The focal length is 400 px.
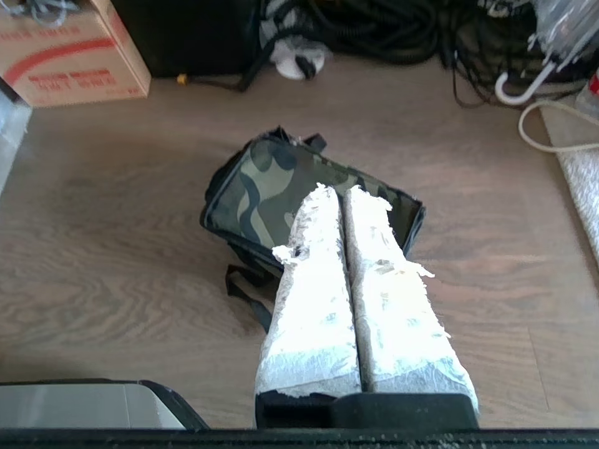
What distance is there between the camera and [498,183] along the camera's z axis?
2.578 feet

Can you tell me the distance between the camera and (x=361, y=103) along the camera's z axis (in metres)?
0.915

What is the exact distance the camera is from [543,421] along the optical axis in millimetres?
591

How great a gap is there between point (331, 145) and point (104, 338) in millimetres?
583

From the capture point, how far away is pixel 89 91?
96.7cm

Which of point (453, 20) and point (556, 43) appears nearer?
point (556, 43)

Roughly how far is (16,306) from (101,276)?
171 millimetres

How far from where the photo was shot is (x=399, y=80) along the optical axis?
93.3cm

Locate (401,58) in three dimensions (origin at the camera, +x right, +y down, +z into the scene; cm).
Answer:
(24.0, -39.2, 94.4)

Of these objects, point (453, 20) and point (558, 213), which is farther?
point (453, 20)

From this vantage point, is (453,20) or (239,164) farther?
(453,20)

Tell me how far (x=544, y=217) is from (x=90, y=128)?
1.012 m

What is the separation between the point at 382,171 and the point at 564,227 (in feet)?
1.152

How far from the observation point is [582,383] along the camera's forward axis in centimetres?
62.1

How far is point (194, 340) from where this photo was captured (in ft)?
2.352

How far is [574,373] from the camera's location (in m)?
0.627

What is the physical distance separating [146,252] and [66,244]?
0.589ft

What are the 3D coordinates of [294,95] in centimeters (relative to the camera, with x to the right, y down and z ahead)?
(-1.1, -30.2, 94.5)

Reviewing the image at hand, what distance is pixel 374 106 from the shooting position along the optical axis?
2.970ft

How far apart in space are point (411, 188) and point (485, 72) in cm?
35.9

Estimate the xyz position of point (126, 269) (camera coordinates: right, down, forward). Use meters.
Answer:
(-0.339, 0.089, 0.794)
